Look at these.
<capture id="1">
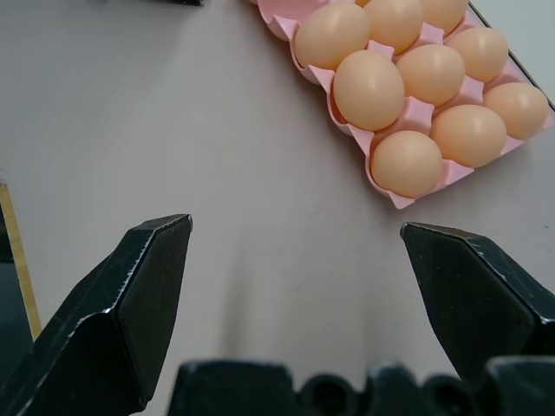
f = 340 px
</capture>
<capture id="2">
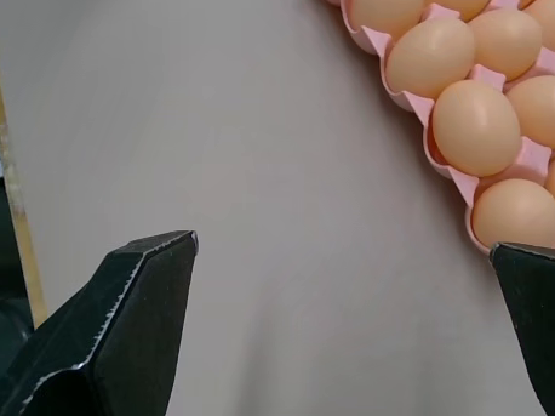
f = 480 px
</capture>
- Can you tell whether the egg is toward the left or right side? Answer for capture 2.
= right
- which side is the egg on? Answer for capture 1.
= right
